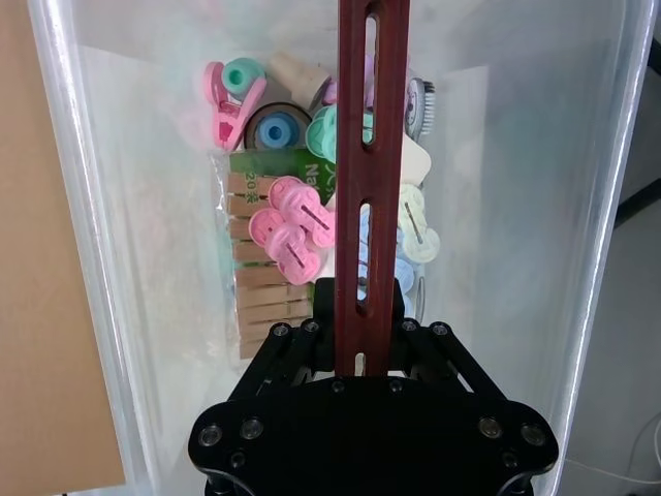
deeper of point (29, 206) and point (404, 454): Point (29, 206)
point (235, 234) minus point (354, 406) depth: 5.9 inches
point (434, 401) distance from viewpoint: 4.6 inches
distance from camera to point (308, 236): 10.0 inches
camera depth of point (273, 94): 11.0 inches
